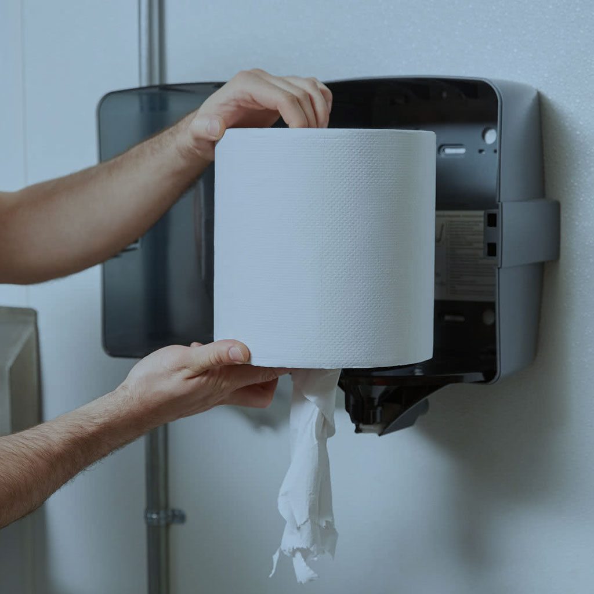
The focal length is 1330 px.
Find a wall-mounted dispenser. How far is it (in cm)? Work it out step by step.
Position in the image: (465, 234)
Endpoints: (105, 263), (558, 227)
Size in pixels = sqrt((558 - 105)^2 + (263 - 227)^2) = 454 px
Physical size: about 43.1 cm
Depth = focal length * physical size / size in pixels = 1330 * 43.1 / 454 = 126.3 cm
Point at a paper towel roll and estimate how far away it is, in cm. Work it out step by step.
Position in the image: (325, 246)
Endpoints: (307, 128), (344, 367)
Size in pixels = sqrt((344 - 307)^2 + (367 - 128)^2) = 242 px
Physical size: about 19.3 cm
Depth = focal length * physical size / size in pixels = 1330 * 19.3 / 242 = 106.1 cm
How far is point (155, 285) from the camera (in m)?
1.467
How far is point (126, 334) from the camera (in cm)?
147.8
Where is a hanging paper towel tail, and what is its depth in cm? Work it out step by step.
Position in the image: (310, 474)
Endpoints: (302, 583), (315, 370)
Size in pixels = sqrt((315 - 302)^2 + (583 - 370)^2) = 213 px
Physical size: about 18.4 cm
Depth = focal length * physical size / size in pixels = 1330 * 18.4 / 213 = 114.9 cm
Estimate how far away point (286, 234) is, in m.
1.059
